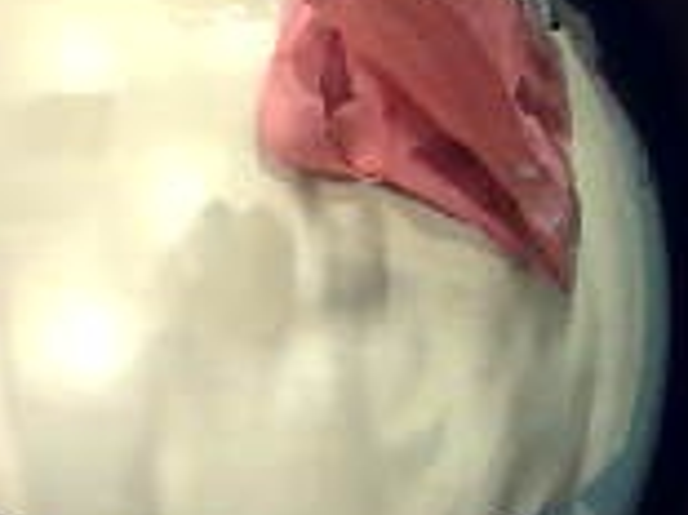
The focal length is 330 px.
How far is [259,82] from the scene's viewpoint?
22.7 centimetres

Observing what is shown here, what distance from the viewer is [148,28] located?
20.1 centimetres

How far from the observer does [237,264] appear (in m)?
0.211

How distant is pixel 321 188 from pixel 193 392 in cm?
15.6

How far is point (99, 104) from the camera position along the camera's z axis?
18.2cm

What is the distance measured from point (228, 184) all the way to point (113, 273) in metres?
0.095

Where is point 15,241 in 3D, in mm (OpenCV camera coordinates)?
(-207, -20, 149)

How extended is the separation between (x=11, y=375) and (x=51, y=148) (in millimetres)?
177

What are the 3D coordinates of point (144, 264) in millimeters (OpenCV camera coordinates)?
(-119, 2, 187)

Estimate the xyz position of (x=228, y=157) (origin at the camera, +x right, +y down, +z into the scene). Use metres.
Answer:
(-0.066, -0.065, 0.214)

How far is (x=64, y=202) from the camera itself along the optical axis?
0.167 m

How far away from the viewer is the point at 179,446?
0.192 metres

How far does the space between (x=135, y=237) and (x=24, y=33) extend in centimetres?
20.3

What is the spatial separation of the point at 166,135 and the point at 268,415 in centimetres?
19.7

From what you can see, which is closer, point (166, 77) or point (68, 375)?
point (68, 375)

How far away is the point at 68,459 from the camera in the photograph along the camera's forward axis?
0.156 meters

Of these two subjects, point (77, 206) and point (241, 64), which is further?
point (241, 64)

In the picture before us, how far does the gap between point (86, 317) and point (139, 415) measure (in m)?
0.079

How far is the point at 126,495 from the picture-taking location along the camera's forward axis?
174mm

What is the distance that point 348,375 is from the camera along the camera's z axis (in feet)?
0.786
